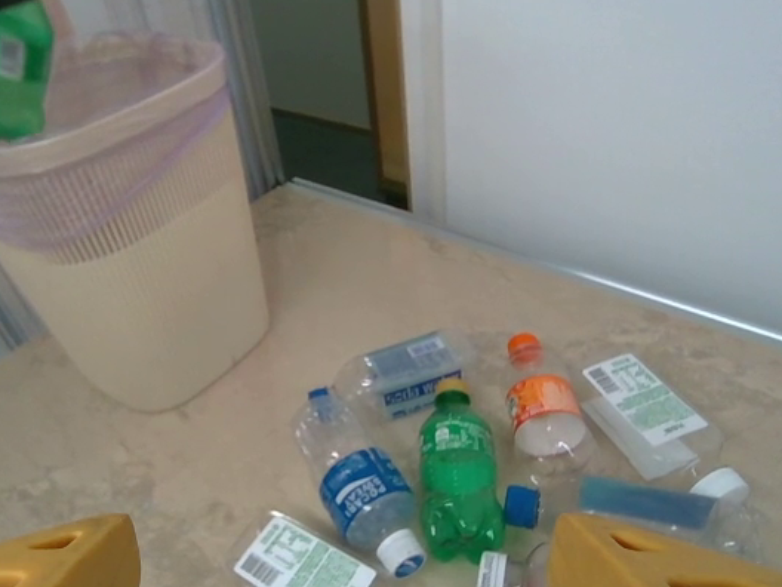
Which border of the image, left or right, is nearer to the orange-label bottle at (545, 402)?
Right.
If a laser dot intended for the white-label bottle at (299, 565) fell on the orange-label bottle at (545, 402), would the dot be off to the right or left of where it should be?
Right.
